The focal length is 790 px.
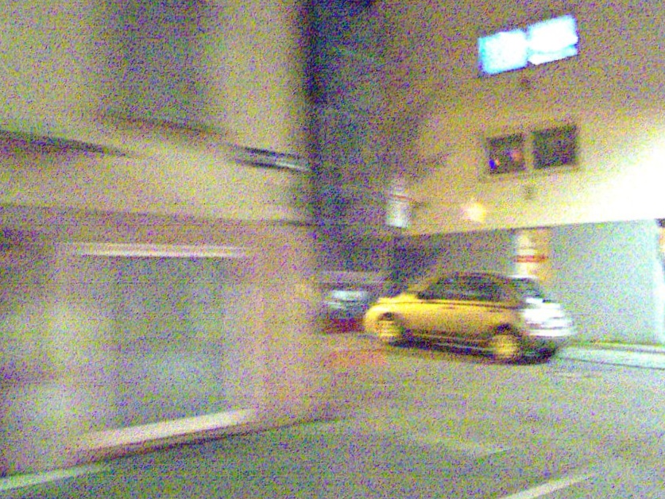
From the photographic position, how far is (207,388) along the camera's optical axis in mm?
7270

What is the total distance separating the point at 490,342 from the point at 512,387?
143 inches

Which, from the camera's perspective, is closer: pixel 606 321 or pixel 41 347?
pixel 41 347

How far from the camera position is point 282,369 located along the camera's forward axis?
7.91 metres

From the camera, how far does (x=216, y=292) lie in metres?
7.43

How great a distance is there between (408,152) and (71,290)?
19.9 m

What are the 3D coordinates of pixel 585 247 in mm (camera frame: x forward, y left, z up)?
(21949, -6341, 19)

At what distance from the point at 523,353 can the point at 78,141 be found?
1042 centimetres

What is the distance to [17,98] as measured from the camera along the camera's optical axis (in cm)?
582

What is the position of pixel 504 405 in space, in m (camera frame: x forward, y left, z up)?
(9.69, -1.95, -1.76)

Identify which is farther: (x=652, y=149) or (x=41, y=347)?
(x=652, y=149)

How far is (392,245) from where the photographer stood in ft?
83.9

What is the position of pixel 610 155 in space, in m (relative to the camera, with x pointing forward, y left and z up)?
(21.62, -6.81, 2.26)

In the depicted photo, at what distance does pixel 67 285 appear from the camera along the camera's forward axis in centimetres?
607

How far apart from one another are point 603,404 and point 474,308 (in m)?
4.79

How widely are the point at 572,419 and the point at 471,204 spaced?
15416mm

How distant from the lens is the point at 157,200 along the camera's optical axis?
271 inches

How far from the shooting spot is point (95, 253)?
20.8 ft

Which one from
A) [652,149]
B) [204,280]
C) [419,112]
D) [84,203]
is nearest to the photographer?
[84,203]

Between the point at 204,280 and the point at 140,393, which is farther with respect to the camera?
the point at 204,280

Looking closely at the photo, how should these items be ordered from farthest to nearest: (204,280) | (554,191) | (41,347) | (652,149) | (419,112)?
(419,112) > (554,191) > (652,149) > (204,280) > (41,347)

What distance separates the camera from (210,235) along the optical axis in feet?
23.9

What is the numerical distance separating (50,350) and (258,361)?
91.2 inches
